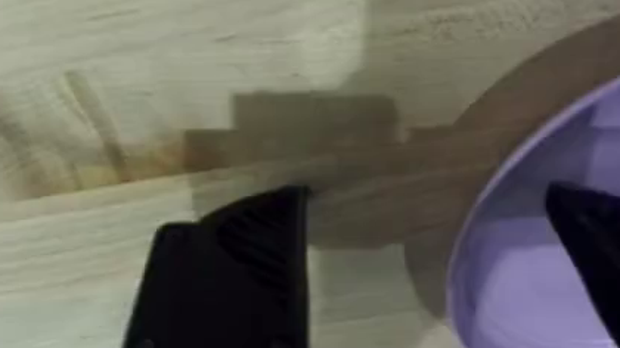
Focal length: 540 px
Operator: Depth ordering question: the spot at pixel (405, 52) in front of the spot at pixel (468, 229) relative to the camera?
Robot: Yes
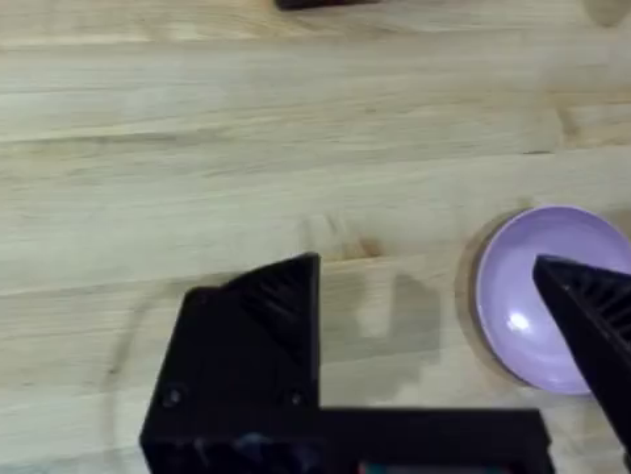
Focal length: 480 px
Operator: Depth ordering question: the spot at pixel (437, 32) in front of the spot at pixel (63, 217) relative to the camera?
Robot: No
